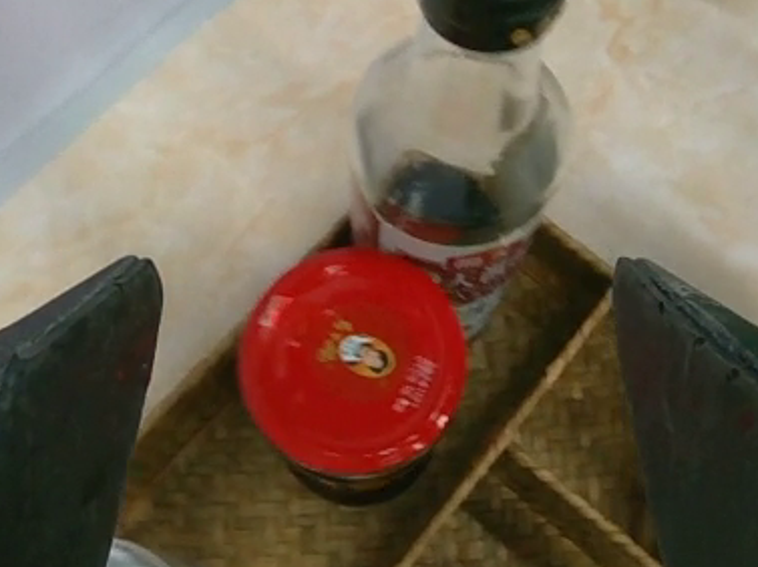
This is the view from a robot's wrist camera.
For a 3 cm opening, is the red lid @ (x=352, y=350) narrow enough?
No
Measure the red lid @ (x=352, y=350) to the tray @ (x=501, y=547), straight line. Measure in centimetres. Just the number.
16.0
